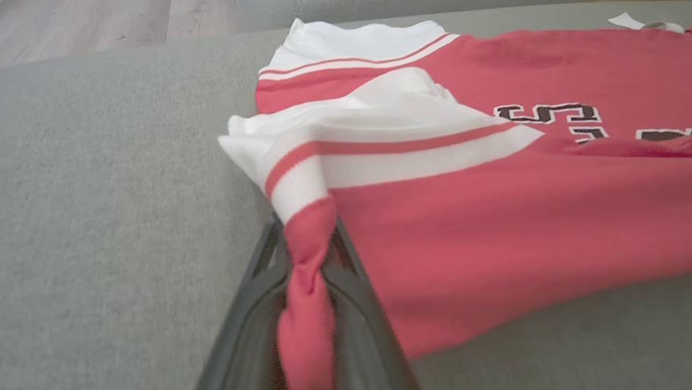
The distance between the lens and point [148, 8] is 1321 millimetres.
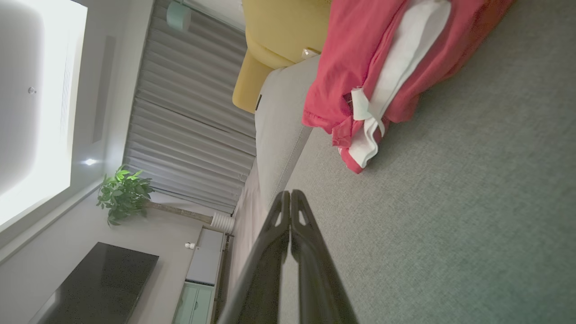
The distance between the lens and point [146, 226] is 3225 millimetres.
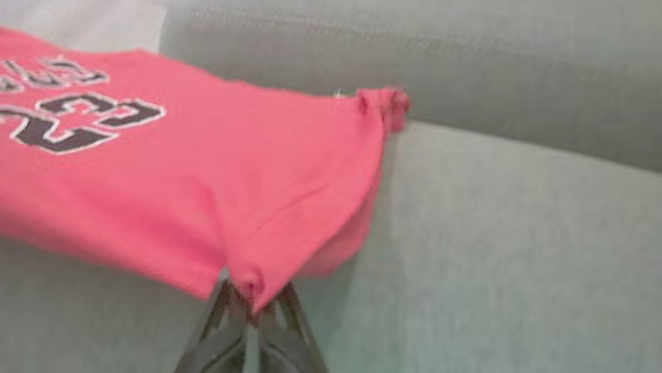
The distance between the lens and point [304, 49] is 440 millimetres.
